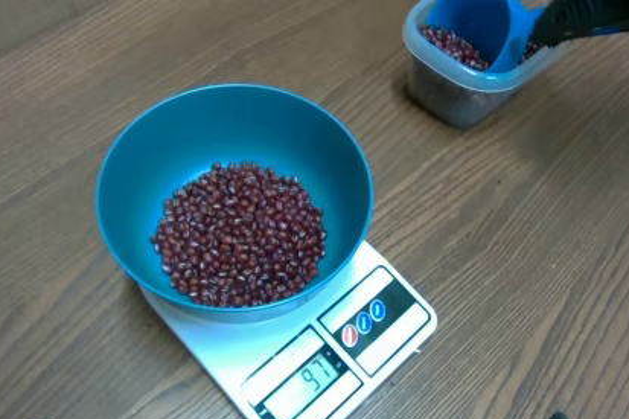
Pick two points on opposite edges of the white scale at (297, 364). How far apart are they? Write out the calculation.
Actual span: about 15.0 cm
Edge pixels: (217, 381), (371, 247)
Span in the image = sqrt((371 - 217)^2 + (381 - 247)^2) = 204 px
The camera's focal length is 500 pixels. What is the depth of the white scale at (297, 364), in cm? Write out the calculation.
Depth = focal length * actual span / span in the image = 500 * 15.0 / 204 = 36.8 cm
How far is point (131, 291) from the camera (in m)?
0.376
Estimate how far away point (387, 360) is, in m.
0.348
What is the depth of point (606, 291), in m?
0.400
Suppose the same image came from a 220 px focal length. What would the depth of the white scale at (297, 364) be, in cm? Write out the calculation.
Depth = focal length * actual span / span in the image = 220 * 15.0 / 204 = 16.2 cm
